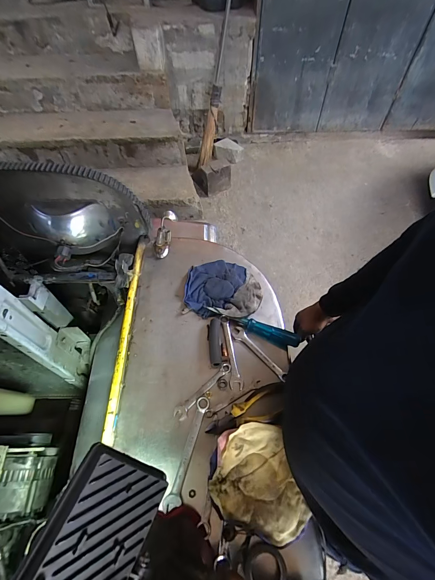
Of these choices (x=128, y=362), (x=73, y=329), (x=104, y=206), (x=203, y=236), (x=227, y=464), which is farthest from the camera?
(x=203, y=236)

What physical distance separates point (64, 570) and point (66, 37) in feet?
8.972

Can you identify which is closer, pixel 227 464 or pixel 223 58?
pixel 227 464

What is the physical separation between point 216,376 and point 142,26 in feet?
7.133

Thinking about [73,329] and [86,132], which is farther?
[86,132]

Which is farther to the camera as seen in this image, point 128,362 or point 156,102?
point 156,102

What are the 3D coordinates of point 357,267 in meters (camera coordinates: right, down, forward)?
(0.812, -0.130, 1.649)

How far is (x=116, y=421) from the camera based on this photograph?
49.2cm

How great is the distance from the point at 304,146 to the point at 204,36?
1.011m

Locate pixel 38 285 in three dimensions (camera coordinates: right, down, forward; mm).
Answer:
(-407, -9, 646)

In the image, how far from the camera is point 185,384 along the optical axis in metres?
0.520

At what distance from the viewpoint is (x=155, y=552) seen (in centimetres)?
35.3

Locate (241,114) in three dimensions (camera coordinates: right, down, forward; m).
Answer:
(0.185, -1.336, 2.157)

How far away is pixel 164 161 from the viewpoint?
1952 mm

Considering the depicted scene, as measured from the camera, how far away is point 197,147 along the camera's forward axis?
7.591ft

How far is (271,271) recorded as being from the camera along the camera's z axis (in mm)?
1672

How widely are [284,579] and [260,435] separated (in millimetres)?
170

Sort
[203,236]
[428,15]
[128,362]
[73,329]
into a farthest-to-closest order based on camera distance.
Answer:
1. [428,15]
2. [203,236]
3. [73,329]
4. [128,362]

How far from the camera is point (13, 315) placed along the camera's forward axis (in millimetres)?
590

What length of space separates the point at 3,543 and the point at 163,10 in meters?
2.538

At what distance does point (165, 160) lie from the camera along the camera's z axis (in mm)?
1949

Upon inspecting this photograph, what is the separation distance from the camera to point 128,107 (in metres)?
1.981

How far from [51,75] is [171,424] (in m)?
2.323
